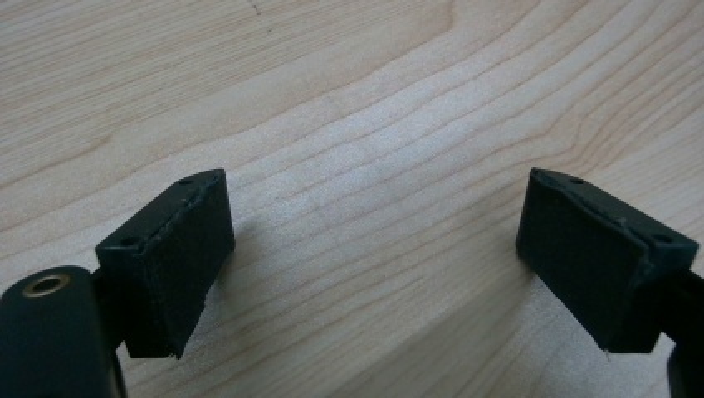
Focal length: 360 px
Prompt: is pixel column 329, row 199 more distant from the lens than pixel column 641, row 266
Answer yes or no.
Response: yes

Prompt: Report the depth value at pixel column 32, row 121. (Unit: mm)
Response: 112

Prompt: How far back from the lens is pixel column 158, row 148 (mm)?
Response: 110

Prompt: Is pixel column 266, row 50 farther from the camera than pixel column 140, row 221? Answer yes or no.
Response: yes

